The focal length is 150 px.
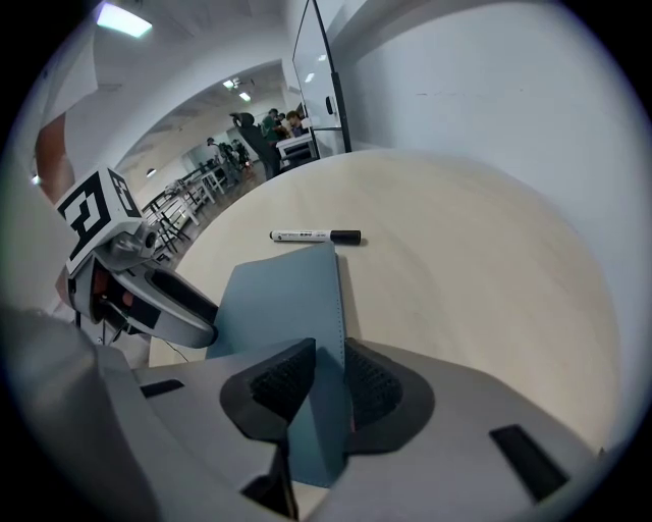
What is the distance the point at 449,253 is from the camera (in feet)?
0.56

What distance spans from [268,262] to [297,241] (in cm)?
7.4

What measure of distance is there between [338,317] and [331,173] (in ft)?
1.53

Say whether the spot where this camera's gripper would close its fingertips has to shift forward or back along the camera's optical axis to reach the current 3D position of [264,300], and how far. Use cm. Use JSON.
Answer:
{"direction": "forward", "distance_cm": 4.4}

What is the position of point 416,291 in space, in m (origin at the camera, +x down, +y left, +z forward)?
(0.032, -0.094, 0.152)

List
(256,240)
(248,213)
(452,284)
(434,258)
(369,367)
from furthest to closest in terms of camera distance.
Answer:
(248,213) > (256,240) > (434,258) > (452,284) > (369,367)

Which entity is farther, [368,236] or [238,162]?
[238,162]

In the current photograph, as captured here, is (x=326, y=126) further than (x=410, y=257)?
Yes

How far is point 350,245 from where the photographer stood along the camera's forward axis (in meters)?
0.22

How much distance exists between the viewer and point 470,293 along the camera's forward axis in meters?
0.13

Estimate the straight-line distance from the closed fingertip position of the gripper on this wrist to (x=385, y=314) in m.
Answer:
0.07

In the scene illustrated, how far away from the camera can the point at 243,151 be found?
15.702ft

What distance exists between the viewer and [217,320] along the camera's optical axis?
15.1cm

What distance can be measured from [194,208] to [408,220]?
5149 millimetres

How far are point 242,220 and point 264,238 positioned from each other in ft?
0.47

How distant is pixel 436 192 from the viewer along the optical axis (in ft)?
0.91

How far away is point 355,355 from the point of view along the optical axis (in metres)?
0.09

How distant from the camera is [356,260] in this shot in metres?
0.20

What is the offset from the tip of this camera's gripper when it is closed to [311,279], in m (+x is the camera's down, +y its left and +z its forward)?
(-0.034, 0.011, 0.045)

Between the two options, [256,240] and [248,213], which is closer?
[256,240]

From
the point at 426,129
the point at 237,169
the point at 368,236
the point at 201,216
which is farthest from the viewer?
the point at 237,169

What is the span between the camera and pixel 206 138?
3.30 meters

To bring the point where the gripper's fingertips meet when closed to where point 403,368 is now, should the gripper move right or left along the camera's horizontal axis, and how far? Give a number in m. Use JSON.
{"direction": "right", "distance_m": 0.043}

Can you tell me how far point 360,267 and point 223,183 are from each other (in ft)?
20.09

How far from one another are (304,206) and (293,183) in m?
0.20

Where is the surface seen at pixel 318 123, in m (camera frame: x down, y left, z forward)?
(-1.406, 0.113, 1.268)

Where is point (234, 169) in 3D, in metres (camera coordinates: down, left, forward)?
(-3.099, 3.207, 4.293)
